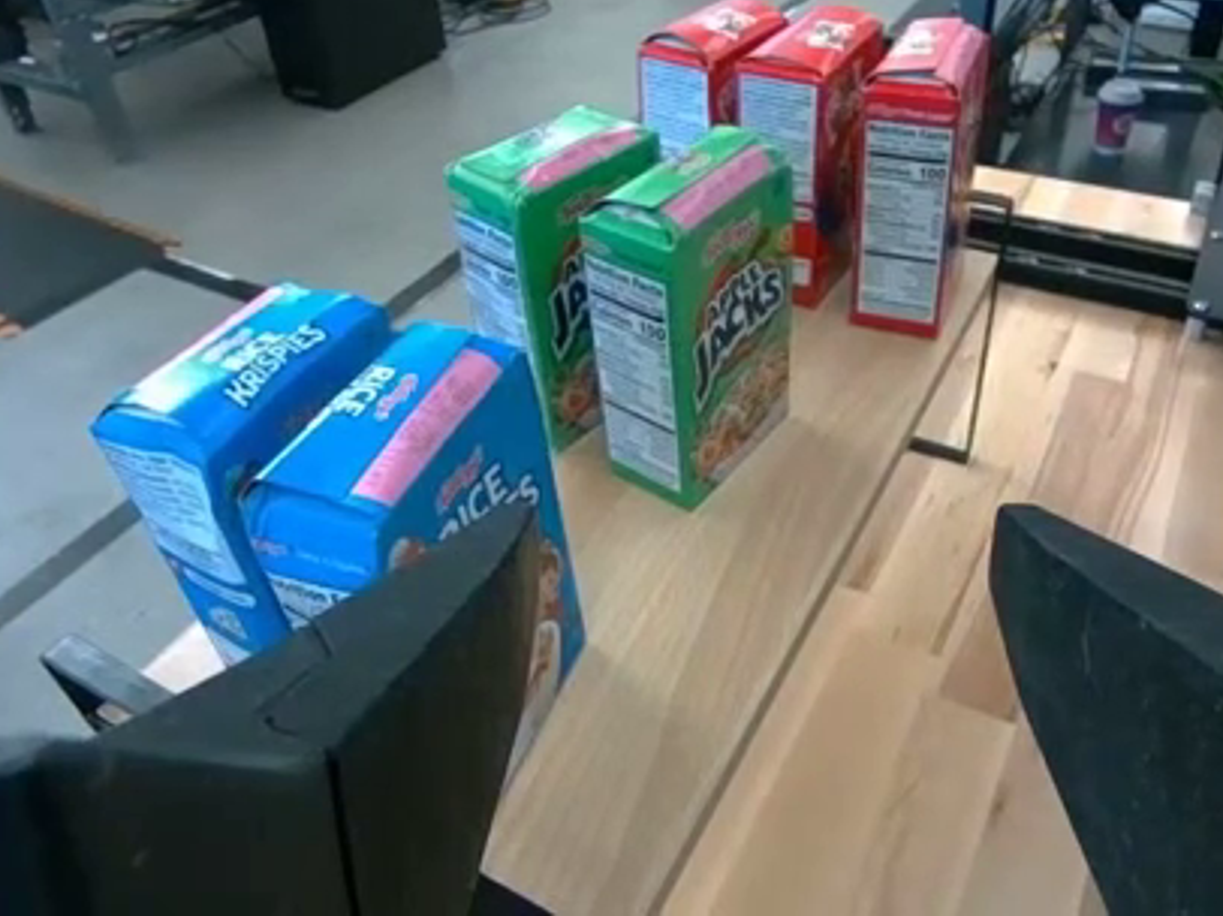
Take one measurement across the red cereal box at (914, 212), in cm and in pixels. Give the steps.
True span ≈ 13.9 cm
Edge pixels: (905, 331), (931, 19)
Apparent span = sqrt((931 - 905)^2 + (331 - 19)^2) = 313 px
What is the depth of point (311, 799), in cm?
5.6
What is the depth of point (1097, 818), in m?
0.084
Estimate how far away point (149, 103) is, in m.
3.507
